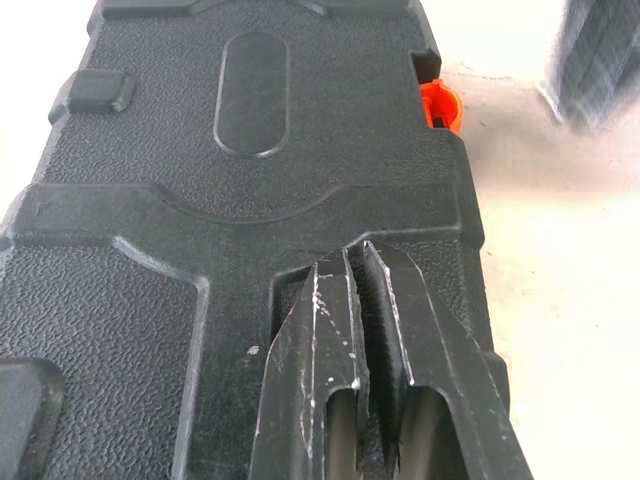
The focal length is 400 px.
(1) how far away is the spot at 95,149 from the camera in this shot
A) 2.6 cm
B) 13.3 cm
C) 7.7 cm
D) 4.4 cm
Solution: B
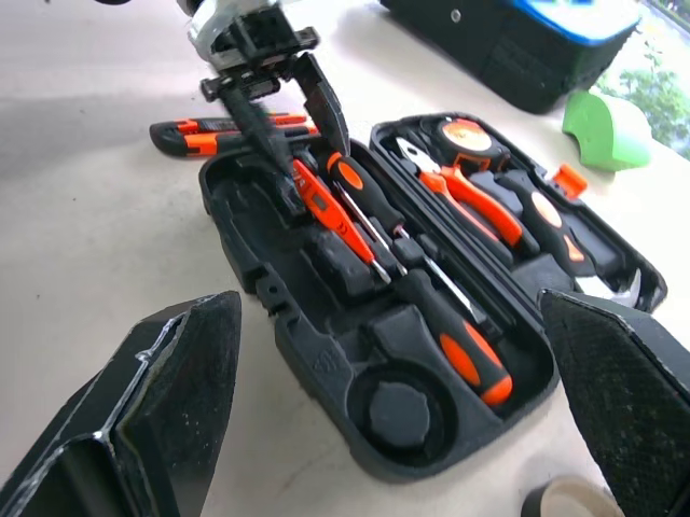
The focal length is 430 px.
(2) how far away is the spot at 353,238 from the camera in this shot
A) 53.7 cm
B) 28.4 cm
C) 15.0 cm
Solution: B
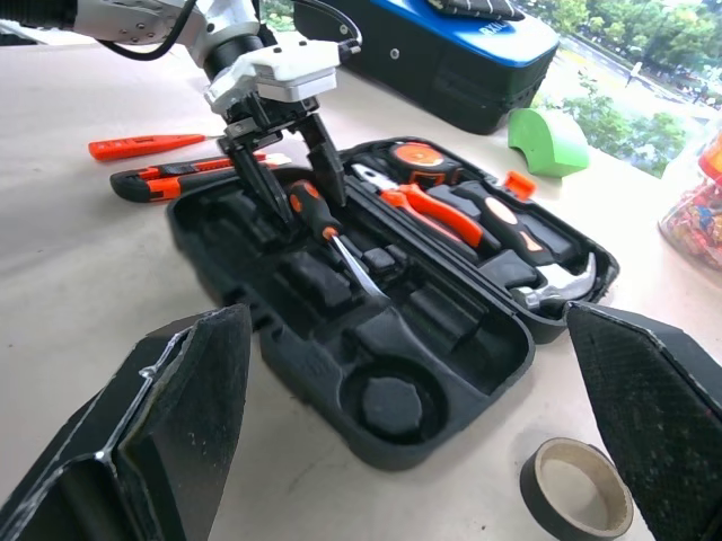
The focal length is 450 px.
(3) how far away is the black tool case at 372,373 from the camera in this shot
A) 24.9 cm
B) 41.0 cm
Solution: A
